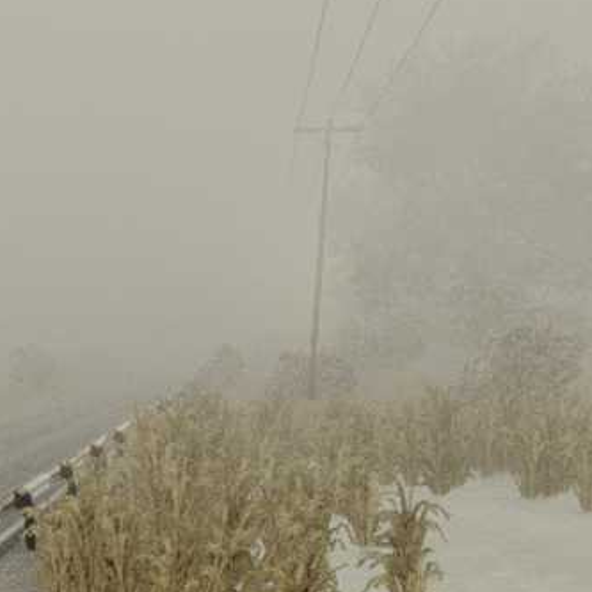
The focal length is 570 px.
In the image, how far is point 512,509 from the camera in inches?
451

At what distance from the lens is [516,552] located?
9.67m

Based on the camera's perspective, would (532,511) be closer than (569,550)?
No

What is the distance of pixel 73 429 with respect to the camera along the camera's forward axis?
1845 centimetres

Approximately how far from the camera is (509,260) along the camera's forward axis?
3378cm

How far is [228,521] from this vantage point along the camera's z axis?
6.22 meters

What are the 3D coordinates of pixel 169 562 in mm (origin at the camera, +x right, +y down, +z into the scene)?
(-1123, 2390, 4685)

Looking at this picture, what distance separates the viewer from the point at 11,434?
17.6m

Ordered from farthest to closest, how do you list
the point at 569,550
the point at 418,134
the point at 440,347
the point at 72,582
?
the point at 440,347 → the point at 418,134 → the point at 569,550 → the point at 72,582

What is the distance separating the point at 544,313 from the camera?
2952 centimetres

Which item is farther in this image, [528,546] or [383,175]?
[383,175]

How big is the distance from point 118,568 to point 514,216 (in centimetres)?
2570

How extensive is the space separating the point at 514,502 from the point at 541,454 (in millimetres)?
1168

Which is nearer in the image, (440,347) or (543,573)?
(543,573)

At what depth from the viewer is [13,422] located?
2111 cm

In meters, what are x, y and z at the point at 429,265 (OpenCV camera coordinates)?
(6.51, -1.23, 31.62)

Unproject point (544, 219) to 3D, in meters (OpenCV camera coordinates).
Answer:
(11.28, -3.22, 30.17)

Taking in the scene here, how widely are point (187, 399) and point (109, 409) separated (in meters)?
13.2

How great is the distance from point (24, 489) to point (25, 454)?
6.73 m

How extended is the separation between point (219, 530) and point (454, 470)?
731 cm

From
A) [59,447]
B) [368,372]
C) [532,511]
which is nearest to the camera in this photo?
[532,511]

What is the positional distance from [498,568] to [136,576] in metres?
5.96

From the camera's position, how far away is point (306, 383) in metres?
26.1
